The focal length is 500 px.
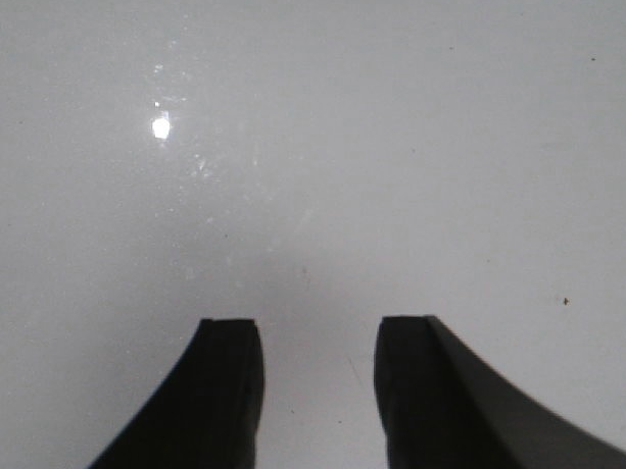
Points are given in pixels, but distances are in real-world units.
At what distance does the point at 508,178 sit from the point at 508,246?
0.045 m

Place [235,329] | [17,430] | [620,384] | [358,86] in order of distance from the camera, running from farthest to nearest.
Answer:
[358,86] > [620,384] > [17,430] > [235,329]

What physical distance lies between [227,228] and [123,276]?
64mm

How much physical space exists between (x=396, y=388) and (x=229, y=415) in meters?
0.029

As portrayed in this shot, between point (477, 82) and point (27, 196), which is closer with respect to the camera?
point (27, 196)

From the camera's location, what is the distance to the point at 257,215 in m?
0.301

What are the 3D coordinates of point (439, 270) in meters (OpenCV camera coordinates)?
(0.074, 0.021, 0.296)

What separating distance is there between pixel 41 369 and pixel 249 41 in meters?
0.238

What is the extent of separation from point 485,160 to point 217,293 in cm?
18.6

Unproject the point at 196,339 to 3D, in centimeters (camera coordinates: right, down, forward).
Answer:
(-2.3, 2.0, 9.8)

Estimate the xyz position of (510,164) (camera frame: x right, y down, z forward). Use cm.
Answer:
(12.5, -4.4, 32.0)

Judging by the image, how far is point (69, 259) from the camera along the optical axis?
0.944 feet

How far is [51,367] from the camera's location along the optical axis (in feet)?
0.883

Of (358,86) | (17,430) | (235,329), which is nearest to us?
(235,329)

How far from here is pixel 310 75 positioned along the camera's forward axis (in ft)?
1.098

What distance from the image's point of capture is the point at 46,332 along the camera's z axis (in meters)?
0.274

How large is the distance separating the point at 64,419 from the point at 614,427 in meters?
0.287

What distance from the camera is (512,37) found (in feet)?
1.155

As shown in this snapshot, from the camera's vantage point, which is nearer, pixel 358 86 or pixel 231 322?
pixel 231 322

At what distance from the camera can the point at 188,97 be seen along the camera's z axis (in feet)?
1.066

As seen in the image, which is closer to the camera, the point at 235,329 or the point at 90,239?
the point at 235,329

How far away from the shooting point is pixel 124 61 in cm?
33.1

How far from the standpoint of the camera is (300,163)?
314 millimetres
